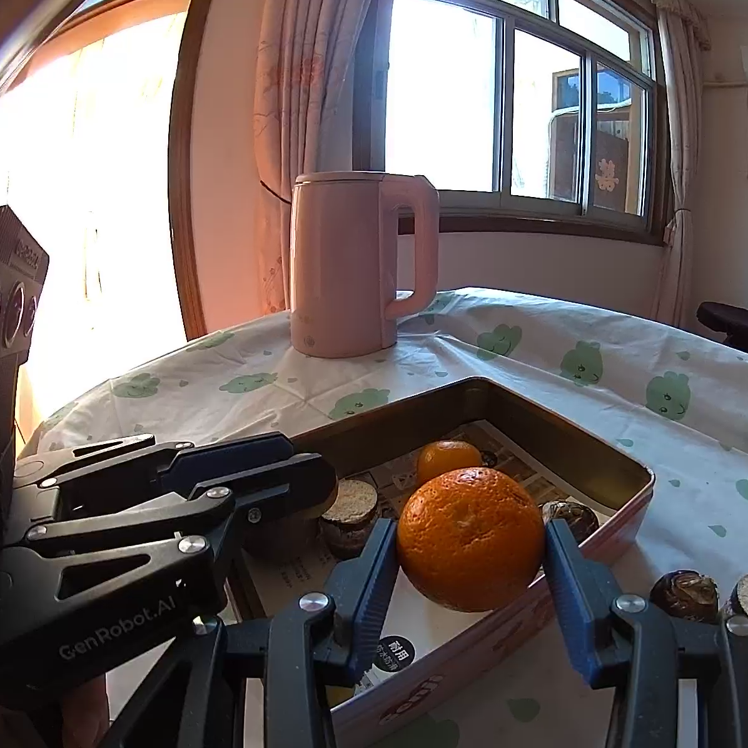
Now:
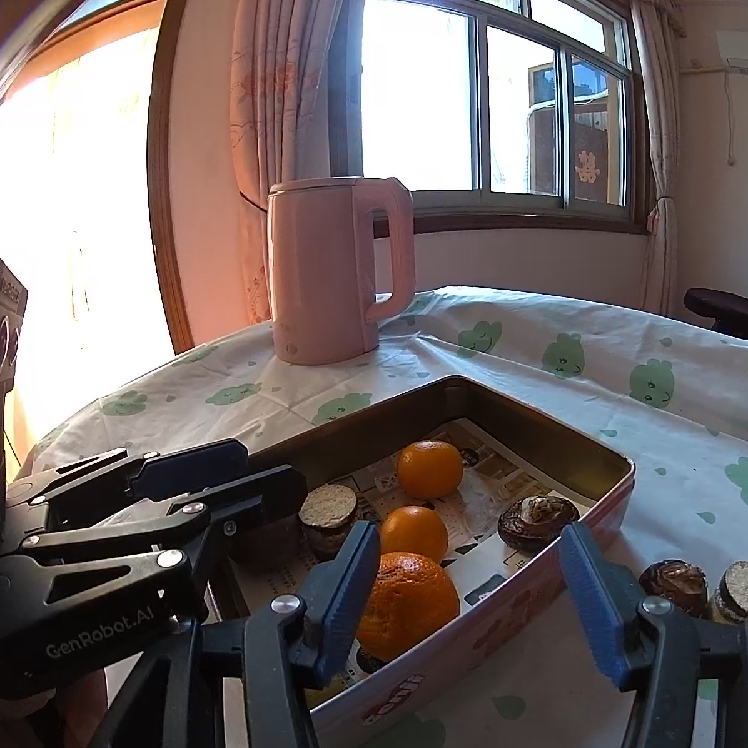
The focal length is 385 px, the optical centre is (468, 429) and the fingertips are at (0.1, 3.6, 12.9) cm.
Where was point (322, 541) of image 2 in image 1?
[340, 537]
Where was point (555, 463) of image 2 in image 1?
[573, 469]
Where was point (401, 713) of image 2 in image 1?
[416, 712]
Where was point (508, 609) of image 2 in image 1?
[530, 612]
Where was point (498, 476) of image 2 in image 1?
[517, 479]
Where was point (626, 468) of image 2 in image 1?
[645, 478]
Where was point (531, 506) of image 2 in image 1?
[553, 510]
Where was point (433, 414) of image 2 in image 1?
[452, 415]
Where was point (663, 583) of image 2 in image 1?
[677, 593]
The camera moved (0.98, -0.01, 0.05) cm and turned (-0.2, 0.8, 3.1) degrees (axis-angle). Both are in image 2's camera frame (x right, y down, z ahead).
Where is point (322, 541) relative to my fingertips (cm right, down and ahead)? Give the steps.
Match in image 1: (340, 537)
Lens distortion: too large to triangulate
Estimated depth: about 17.4 cm
Right of the camera: about -7.2 cm
Down from the camera: about 5.5 cm
From the fingertips = (right, down, depth) - fingertips = (-7.2, 5.5, 17.4) - (0.1, 3.6, 12.9) = (-7.3, 1.9, 4.5) cm
Between the fingers? no
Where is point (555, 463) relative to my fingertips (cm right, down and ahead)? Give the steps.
Match in image 1: (573, 469)
Lens distortion: too large to triangulate
Estimated depth: about 23.3 cm
Right of the camera = (x - centre x) * depth / focal length = (555 - 468) * 23.3 / 385 = 5.3 cm
Down from the camera = (y - centre y) * depth / focal length = (463 - 429) * 23.3 / 385 = 2.1 cm
From the fingertips = (right, down, depth) - fingertips = (5.3, 2.1, 23.3) - (0.1, 3.6, 12.9) = (5.2, -1.5, 10.4) cm
Between the fingers? no
